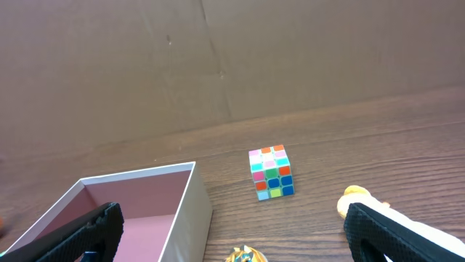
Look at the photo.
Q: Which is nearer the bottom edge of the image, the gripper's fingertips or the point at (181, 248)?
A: The point at (181, 248)
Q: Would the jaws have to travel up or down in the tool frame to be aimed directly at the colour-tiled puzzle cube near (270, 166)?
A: Down
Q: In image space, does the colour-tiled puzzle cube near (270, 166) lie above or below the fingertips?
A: Above
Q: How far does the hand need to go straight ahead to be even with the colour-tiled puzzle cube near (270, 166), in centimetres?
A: 21.4 centimetres
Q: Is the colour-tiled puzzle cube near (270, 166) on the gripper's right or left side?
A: Right
